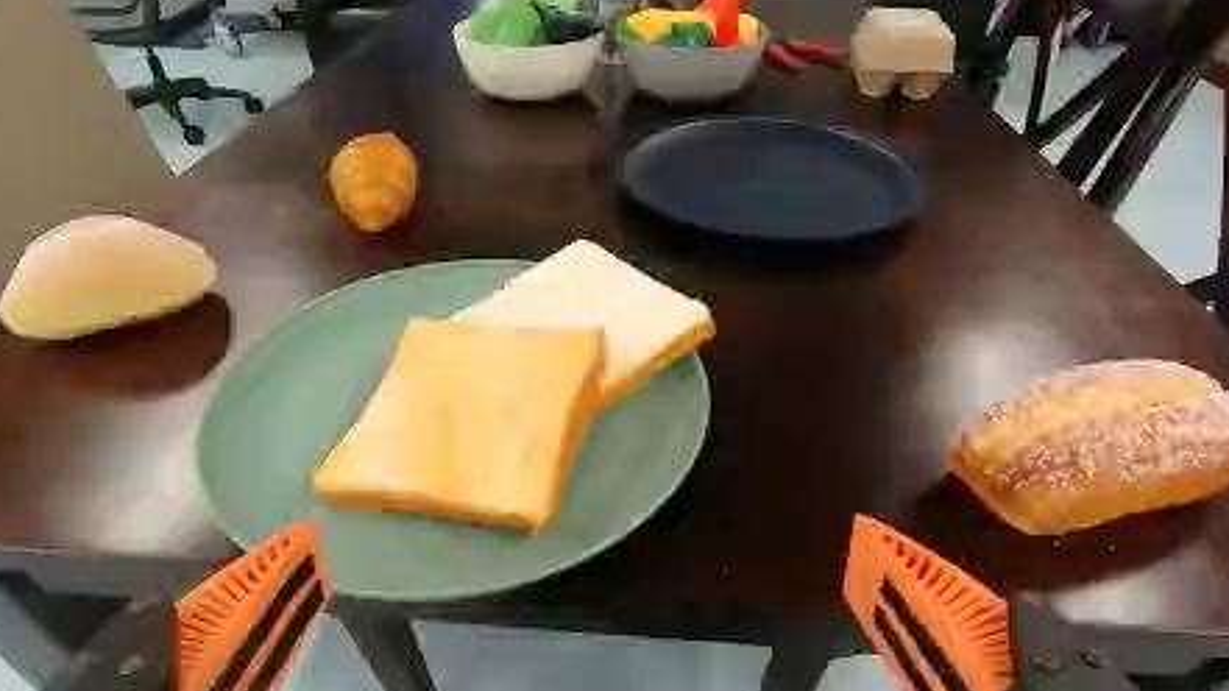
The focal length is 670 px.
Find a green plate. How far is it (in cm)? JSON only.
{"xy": [249, 438], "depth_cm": 31.2}
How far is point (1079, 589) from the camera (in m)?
0.266
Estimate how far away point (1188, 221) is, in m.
1.932
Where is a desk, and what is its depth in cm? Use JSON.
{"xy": [840, 366], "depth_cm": 37.6}
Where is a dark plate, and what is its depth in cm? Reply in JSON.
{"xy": [770, 179], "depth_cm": 56.0}
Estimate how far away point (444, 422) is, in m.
0.296
